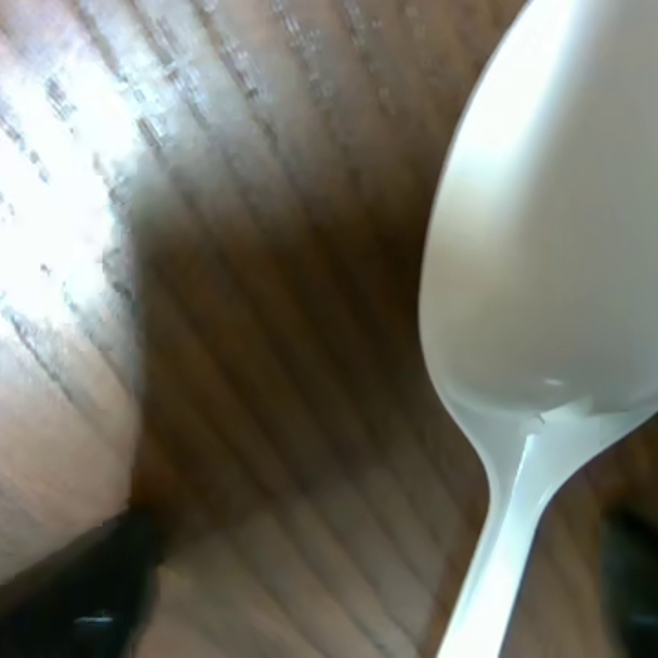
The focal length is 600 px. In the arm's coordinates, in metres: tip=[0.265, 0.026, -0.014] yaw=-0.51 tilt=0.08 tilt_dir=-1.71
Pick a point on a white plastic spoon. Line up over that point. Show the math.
White plastic spoon: pixel (605, 238)
Where the gripper would land: (363, 535)
Gap right in the image ≈ 0.028 m
Gap up in the image ≈ 0.052 m
Image right, in the arm's axes = (cos(yaw), sin(yaw)) = (cos(-0.51), sin(-0.51)) = (0.873, -0.488)
Image up, in the arm's axes = (-sin(yaw), cos(yaw)) = (0.488, 0.873)
Move = gap right × image right + gap up × image up = 0.028 × (0.873, -0.488) + 0.052 × (0.488, 0.873) = (0.050, 0.032) m
Target = tip + move = (0.265, 0.026) + (0.050, 0.032) = (0.315, 0.058) m
Length of the move = √(0.050² + 0.032²) = 0.059 m
Lined up already (within 0.02 m)? 0.059 ≥ 0.02, so no
